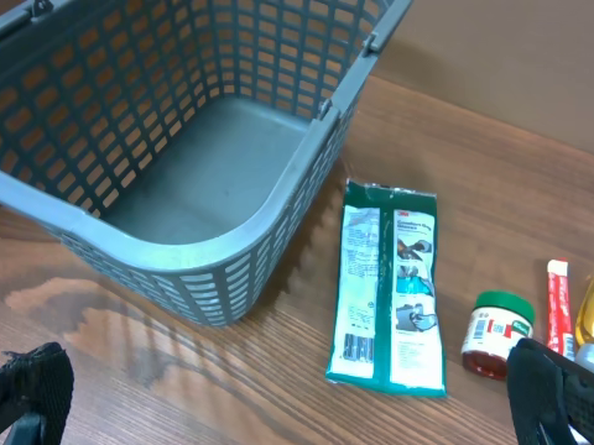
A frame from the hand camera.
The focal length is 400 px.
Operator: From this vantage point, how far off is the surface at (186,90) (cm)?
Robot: It's 60.0 cm away.
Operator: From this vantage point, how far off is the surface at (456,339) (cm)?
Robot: It's 49.7 cm away.
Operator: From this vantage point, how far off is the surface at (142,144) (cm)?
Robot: It's 56.9 cm away.
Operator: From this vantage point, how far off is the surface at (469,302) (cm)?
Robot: It's 52.6 cm away.
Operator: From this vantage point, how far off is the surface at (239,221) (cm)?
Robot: It's 55.3 cm away.
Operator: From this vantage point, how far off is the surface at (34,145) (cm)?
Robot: It's 39.8 cm away.
